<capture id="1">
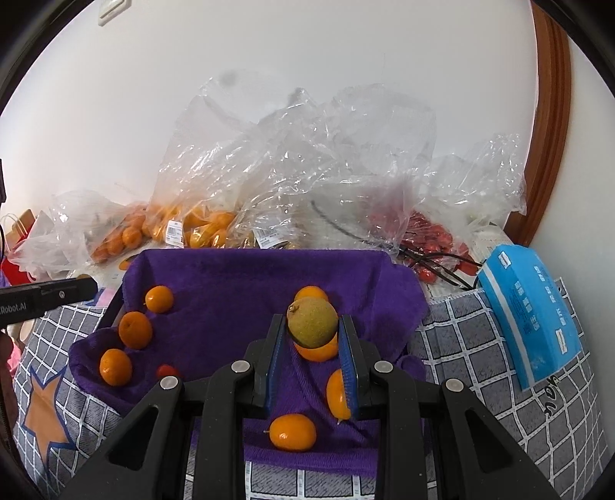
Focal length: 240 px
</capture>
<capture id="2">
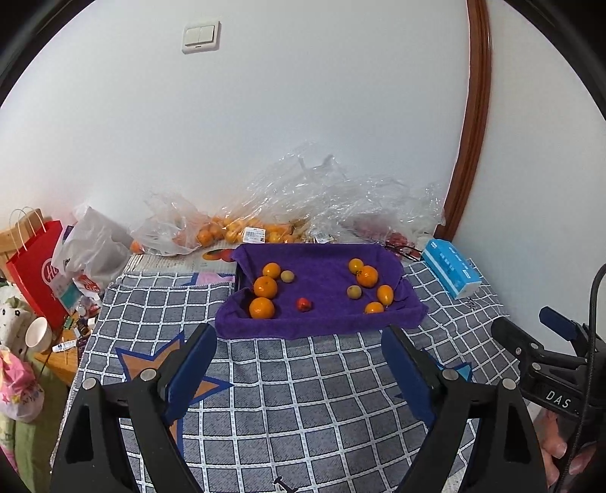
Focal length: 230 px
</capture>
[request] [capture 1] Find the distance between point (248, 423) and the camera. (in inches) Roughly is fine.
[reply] 6in
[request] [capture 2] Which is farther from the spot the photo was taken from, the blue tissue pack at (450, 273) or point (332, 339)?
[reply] the blue tissue pack at (450, 273)
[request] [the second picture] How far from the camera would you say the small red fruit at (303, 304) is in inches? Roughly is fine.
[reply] 15in
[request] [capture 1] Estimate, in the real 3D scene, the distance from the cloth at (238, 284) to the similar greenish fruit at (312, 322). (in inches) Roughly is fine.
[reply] 7in
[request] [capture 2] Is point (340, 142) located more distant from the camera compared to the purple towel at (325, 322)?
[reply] yes
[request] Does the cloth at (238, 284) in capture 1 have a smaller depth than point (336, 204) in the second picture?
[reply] yes
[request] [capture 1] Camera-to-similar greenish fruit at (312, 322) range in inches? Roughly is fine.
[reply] 4in
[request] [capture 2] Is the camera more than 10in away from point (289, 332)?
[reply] yes
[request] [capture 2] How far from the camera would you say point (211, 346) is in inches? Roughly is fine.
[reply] 4in
